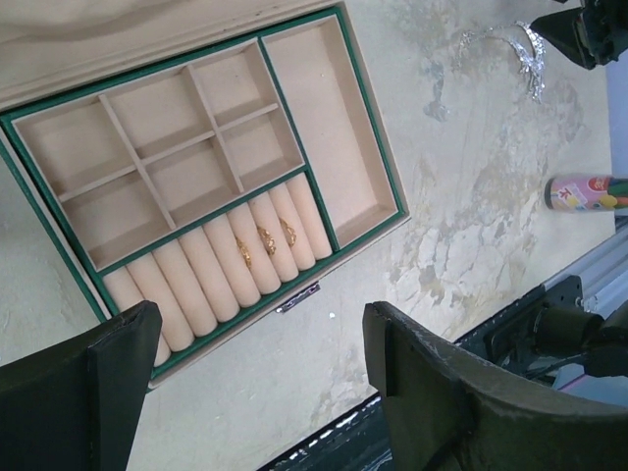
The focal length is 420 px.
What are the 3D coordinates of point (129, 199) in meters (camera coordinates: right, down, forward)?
(-0.104, -0.020, 0.231)

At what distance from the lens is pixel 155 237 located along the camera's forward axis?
0.771 feet

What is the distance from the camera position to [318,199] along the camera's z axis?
29.1 cm

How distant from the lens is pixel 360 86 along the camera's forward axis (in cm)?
30.4

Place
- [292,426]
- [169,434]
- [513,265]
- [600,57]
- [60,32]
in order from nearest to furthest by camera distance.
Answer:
[60,32] < [169,434] < [292,426] < [600,57] < [513,265]

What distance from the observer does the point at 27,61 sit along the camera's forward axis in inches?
7.19

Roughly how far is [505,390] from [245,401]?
0.294 metres

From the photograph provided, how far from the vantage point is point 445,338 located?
466 millimetres

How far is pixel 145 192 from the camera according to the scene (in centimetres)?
23.5

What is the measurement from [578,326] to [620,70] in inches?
15.73

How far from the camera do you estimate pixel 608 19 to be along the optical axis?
369mm

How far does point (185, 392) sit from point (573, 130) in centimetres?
57.1

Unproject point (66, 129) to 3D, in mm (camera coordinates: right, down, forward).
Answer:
(-126, -54, 206)

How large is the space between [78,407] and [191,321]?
16.5 centimetres

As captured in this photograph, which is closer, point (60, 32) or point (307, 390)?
point (60, 32)

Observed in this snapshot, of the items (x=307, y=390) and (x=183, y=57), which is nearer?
(x=183, y=57)

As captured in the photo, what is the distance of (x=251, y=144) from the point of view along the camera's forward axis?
0.270 metres
